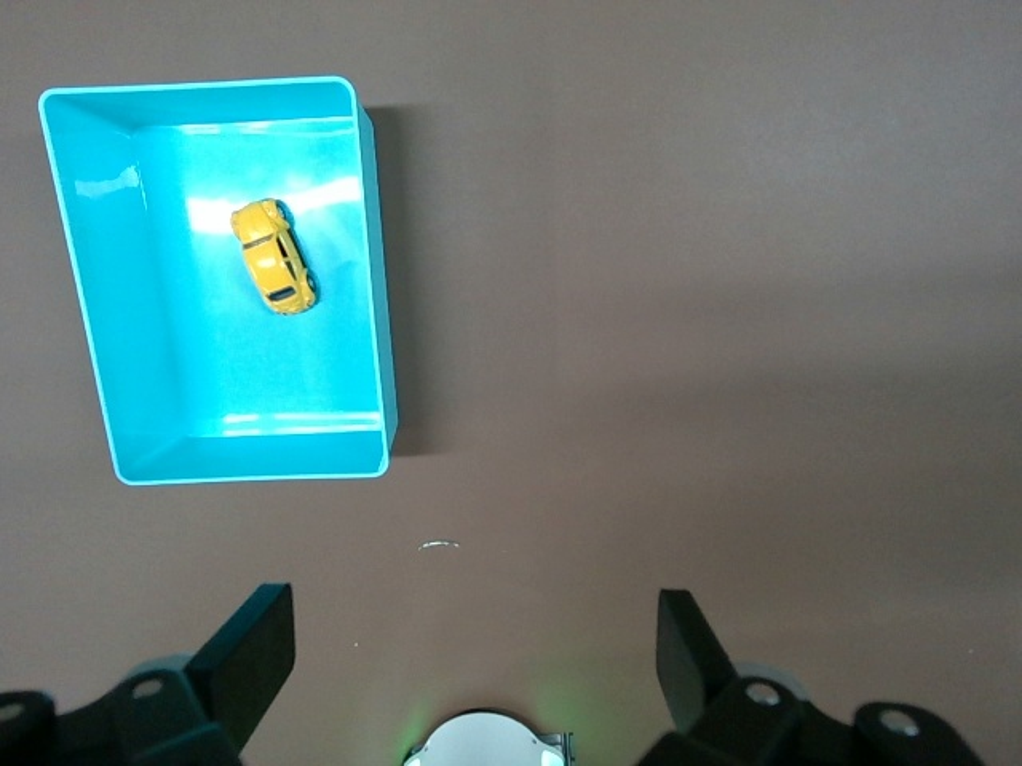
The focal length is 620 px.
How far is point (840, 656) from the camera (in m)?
0.697
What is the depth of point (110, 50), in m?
0.544
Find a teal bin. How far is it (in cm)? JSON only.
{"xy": [221, 390], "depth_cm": 62.2}
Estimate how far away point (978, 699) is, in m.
0.711
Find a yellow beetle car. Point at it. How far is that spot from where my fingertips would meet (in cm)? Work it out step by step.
Where the fingertips would meet: at (477, 623), depth ≈ 16.4 cm
Yellow beetle car: at (281, 278), depth ≈ 55.7 cm
Forward = object depth - fingertip depth = 55.7 - 16.4 = 39.3 cm
Right of the fingertips ≈ -20.1 cm
Down from the fingertips ≈ -16.3 cm
Straight-line distance = √(forward² + right² + down²) = √(39.3² + (-20.1)² + (-16.3)²) = 47.1 cm
